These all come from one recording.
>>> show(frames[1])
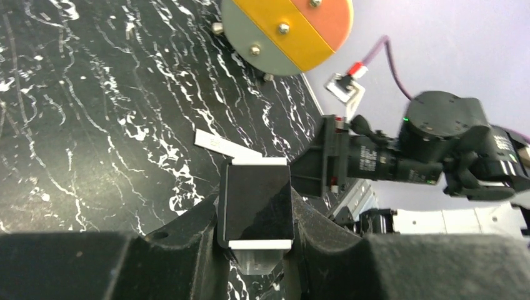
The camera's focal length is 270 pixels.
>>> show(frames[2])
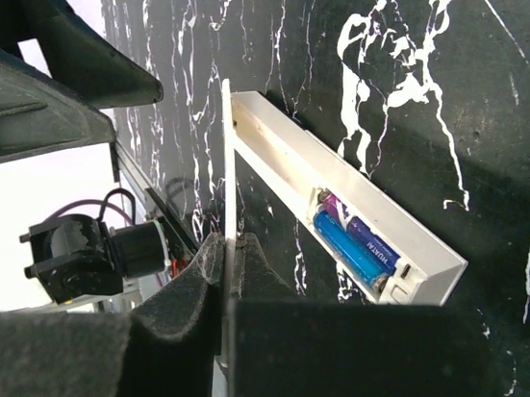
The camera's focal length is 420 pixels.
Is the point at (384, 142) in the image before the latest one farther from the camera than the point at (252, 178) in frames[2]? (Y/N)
Y
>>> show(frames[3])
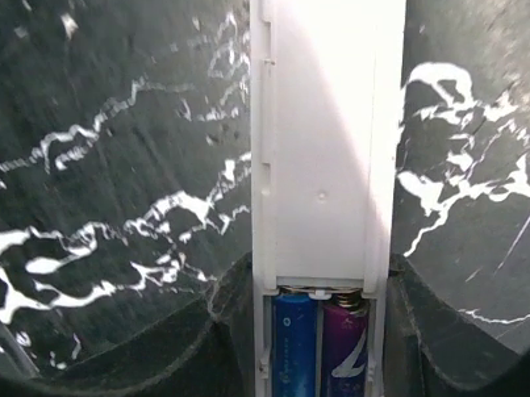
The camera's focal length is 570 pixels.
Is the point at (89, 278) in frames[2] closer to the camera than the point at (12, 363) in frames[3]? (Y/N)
N
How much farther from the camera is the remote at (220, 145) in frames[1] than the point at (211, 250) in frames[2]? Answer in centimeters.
35.9
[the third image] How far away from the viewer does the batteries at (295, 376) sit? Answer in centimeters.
13.2
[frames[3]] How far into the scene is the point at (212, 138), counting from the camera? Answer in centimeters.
20.5
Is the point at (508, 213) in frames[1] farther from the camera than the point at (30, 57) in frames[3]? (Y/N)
Y
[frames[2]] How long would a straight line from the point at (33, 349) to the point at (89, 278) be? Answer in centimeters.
43.1
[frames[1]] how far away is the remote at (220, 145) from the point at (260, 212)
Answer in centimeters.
40.5
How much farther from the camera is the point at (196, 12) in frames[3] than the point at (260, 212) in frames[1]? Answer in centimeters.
10.5
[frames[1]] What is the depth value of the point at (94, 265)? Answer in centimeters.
3.1
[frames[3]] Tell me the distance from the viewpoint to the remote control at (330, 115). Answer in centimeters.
11.3
